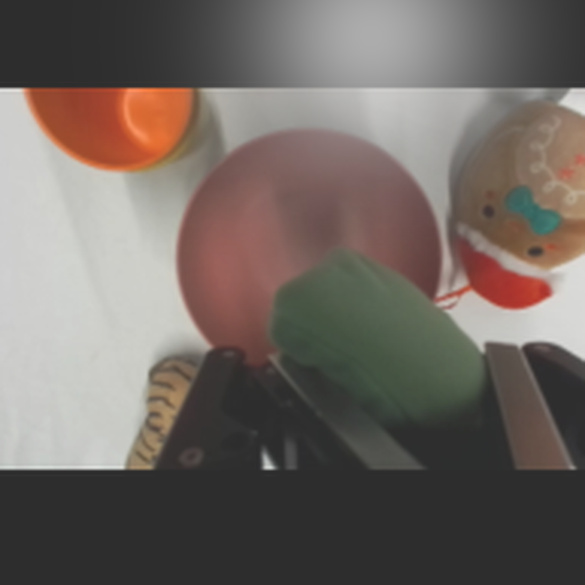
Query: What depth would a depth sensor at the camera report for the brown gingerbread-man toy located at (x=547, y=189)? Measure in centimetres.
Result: 21.5 cm
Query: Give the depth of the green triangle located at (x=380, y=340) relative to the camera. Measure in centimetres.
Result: 10.1 cm
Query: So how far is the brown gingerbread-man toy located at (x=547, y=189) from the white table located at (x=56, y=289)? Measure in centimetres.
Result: 36.5 cm
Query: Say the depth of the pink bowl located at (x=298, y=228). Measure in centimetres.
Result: 28.7 cm
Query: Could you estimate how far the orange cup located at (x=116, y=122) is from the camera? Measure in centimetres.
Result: 25.2 cm
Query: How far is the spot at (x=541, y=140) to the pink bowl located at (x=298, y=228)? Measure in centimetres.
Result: 16.8 cm
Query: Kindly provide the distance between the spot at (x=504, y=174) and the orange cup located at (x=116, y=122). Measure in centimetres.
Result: 26.0 cm
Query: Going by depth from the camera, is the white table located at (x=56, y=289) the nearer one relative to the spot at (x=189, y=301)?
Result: no
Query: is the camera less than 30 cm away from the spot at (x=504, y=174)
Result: yes
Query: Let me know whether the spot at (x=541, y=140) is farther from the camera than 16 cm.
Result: yes
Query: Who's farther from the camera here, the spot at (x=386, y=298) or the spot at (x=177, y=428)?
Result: the spot at (x=386, y=298)
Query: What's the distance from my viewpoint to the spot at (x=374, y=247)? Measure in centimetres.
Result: 28.3 cm
